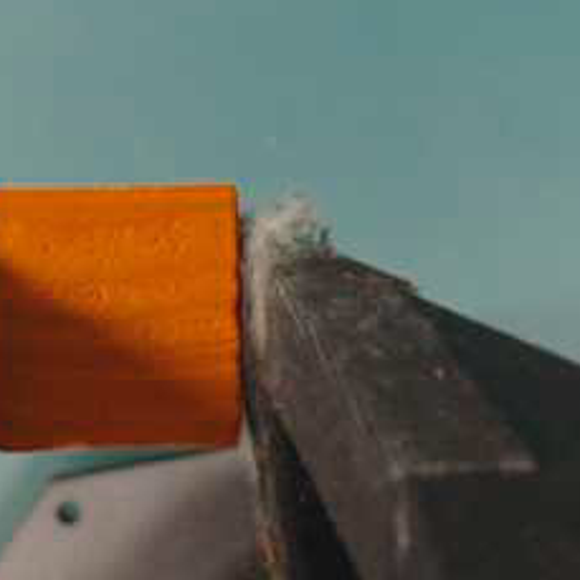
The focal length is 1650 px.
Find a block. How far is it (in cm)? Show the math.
Location: (110, 284)
Endpoints: (107, 189), (111, 445)
Size in pixels = sqrt((111 - 107)^2 + (445 - 189)^2) = 256 px
Real size: about 2.4 cm
Distance from the camera = focal length * real size / size in pixels = 1650 * 2.4 / 256 = 15.5 cm
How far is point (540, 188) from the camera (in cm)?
34.2
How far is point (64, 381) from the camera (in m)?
0.15
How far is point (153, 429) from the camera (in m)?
0.15
